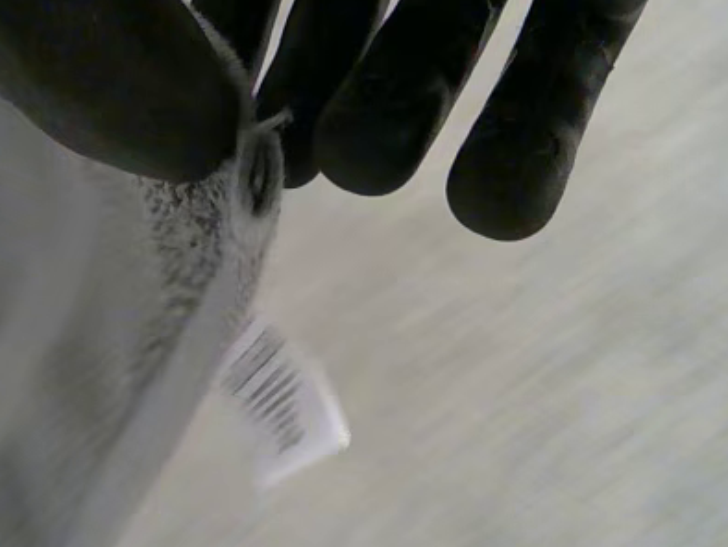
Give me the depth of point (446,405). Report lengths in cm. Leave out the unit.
55.0

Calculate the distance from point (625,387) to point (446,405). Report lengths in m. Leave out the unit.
0.127

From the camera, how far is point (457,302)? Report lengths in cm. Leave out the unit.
55.1

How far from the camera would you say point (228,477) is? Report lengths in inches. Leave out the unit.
21.3

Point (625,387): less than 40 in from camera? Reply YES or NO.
YES

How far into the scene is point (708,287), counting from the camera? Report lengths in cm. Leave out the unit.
55.0

